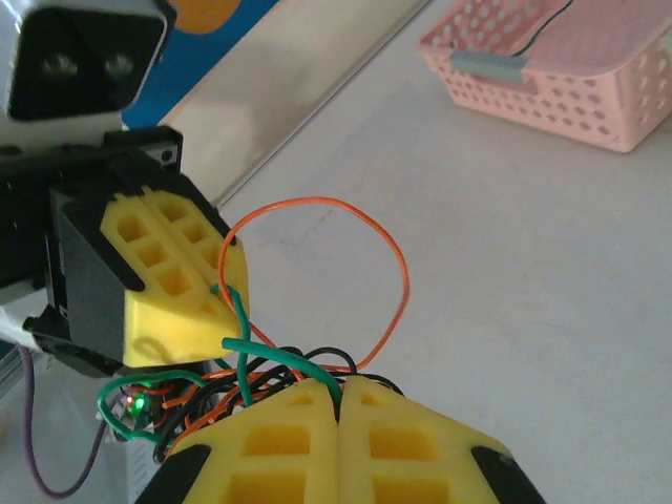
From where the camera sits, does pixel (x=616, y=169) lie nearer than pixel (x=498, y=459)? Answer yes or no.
No.

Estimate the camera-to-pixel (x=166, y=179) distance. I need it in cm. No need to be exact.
16 centimetres.

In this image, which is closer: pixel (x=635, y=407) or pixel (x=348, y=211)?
Pixel (x=635, y=407).

